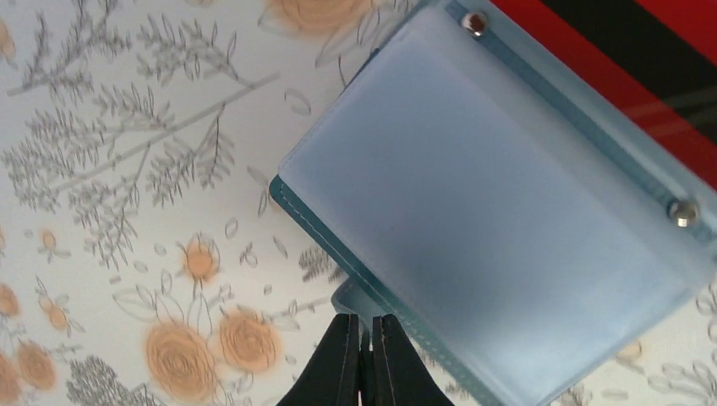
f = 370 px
**Question:** How far is the spot at pixel (526, 71) from where the picture was taken (centimeters)?
**Answer:** 9.3

**Question:** How far is the spot at pixel (570, 366) from where the picture was taken (centimeters)?
**Answer:** 9.4

**Question:** How far is the spot at pixel (246, 58) from where the picture was taken (centimeters)?
**Answer:** 12.4

